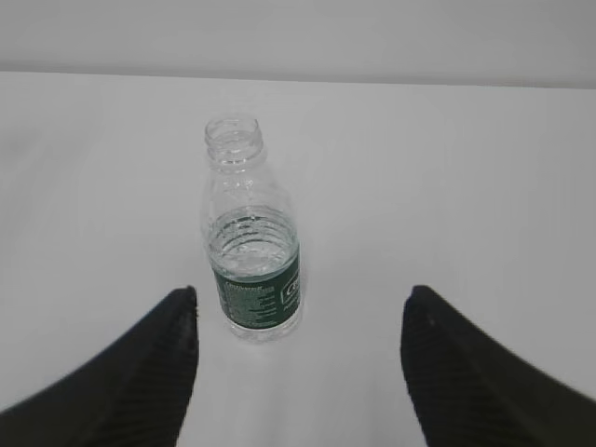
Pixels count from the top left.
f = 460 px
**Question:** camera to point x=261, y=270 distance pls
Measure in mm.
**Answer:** About 279 mm.

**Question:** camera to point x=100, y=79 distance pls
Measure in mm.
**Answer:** About 598 mm.

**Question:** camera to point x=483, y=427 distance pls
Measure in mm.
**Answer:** About 77 mm.

